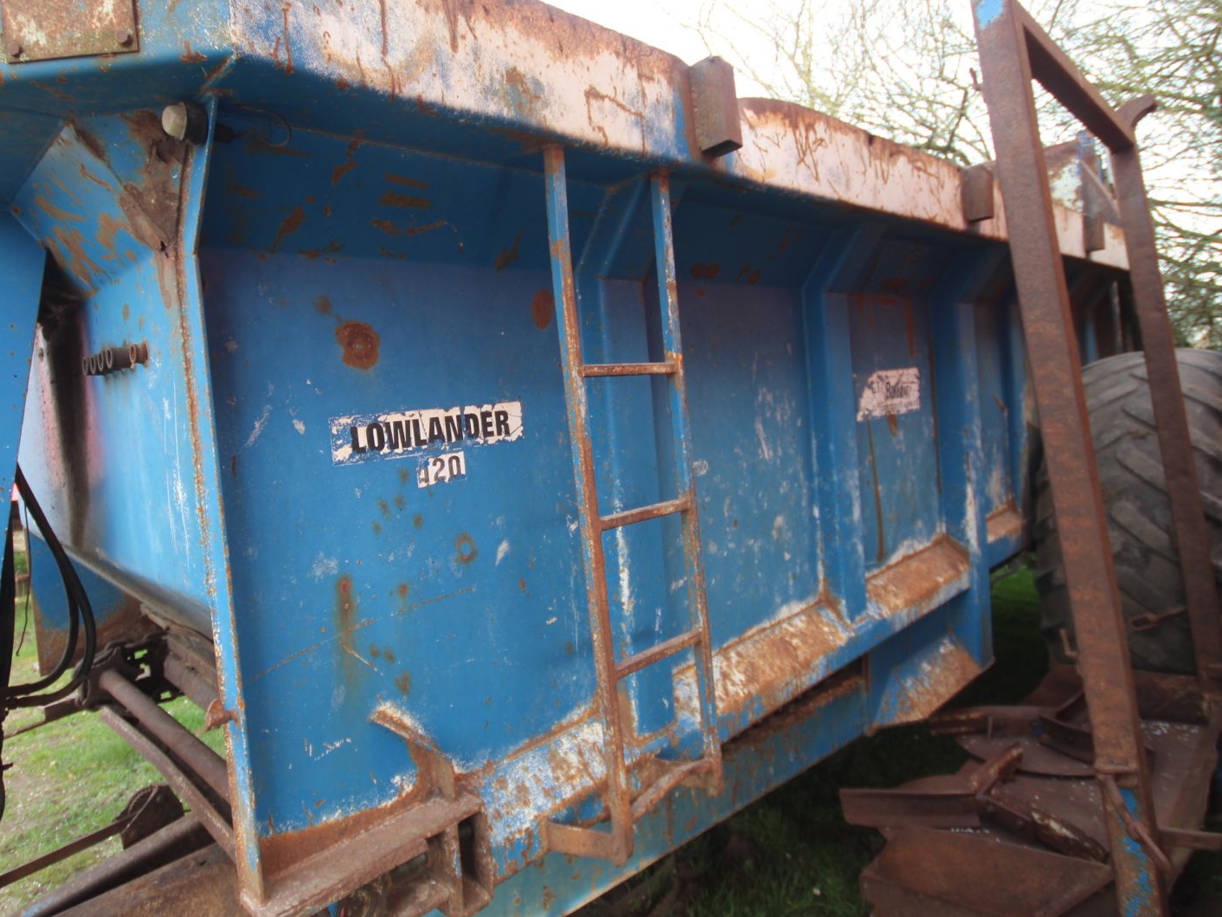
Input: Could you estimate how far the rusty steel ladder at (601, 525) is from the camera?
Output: About 1.96 m.
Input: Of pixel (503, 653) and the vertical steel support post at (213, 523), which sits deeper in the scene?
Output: Pixel (503, 653).
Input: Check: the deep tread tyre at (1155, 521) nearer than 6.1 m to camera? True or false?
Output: True.
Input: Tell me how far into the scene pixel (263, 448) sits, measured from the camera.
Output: About 1.90 m.
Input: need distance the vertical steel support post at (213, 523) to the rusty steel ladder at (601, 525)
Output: About 0.78 m.
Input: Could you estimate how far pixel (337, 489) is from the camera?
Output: About 1.99 m.
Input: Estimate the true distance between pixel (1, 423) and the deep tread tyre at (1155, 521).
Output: About 3.56 m.
